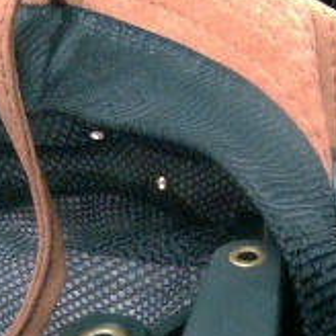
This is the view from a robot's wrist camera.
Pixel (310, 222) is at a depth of 3.0 inches.
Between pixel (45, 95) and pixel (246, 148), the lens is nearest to pixel (246, 148).
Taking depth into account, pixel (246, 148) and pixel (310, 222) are 0.7 inches apart.
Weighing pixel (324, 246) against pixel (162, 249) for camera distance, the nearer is pixel (324, 246).
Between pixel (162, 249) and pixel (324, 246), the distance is 2.4 inches.
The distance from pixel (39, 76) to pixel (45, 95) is 0.2 inches.
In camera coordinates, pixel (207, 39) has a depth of 3.9 inches.
